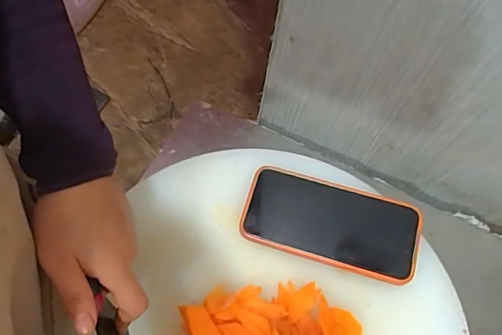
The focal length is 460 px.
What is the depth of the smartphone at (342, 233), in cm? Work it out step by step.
Edges: (247, 198), (418, 249)
Physical size across the view ≈ 17.3 cm
Apparent size = √((418 − 247)² + (249 − 198)²) = 178 px
Distance = focal length × physical size ÷ apparent size = 460 × 17.3 ÷ 178 = 44.7 cm
